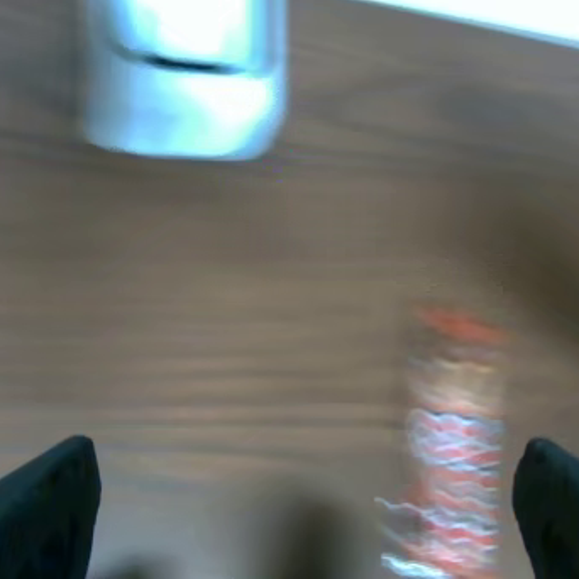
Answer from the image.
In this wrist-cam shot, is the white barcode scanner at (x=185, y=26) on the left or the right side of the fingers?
Left.
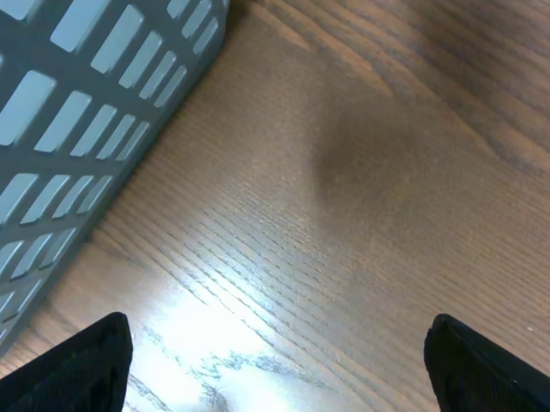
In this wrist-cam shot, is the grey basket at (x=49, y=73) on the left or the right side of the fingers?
Left.
